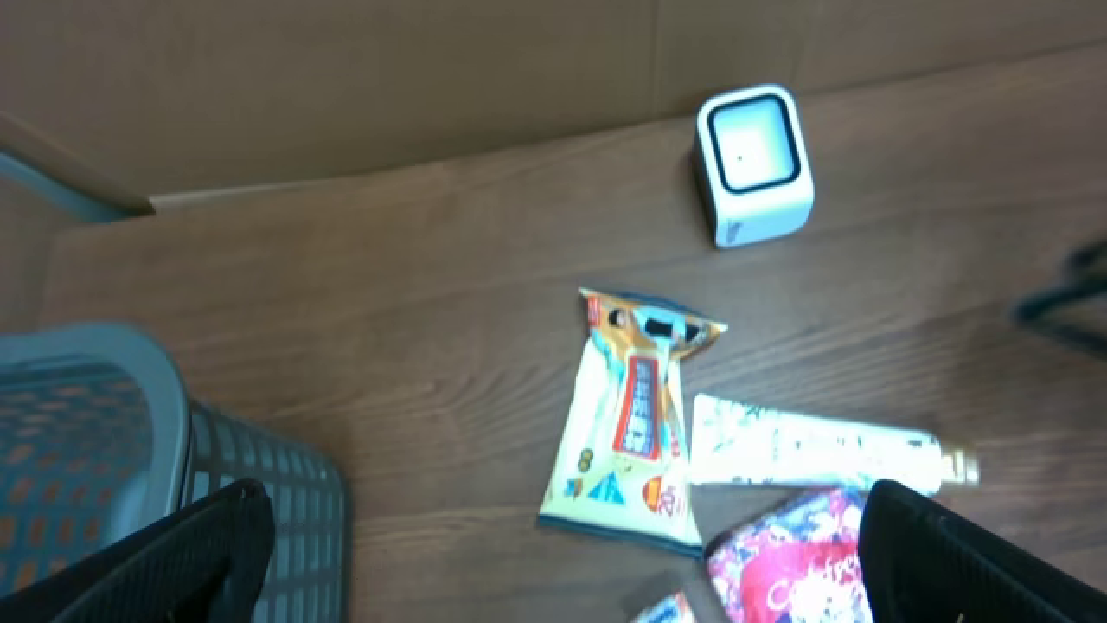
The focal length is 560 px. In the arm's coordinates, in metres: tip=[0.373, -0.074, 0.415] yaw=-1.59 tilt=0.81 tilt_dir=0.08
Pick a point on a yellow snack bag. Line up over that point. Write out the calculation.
Yellow snack bag: at (616, 492)
Going straight down, the gripper lands at: (603, 516)
Gap right in the picture ≈ 0.011 m
Gap up in the picture ≈ 0.018 m
Picture right, in the arm's axes = (cos(yaw), sin(yaw)) = (cos(-1.59), sin(-1.59)) = (-0.019, -1.000)
Picture up, in the arm's axes = (-sin(yaw), cos(yaw)) = (1.000, -0.019)
Move = gap right × picture right + gap up × picture up = 0.011 × (-0.019, -1.000) + 0.018 × (1.000, -0.019) = (0.018, -0.011) m
Target = tip + move = (0.373, -0.074) + (0.018, -0.011) = (0.391, -0.085) m
Length of the move = √(0.018² + (-0.011)²) = 0.021 m
Lined up to begin with (within 0.02 m)? 0.021 ≥ 0.02, so no
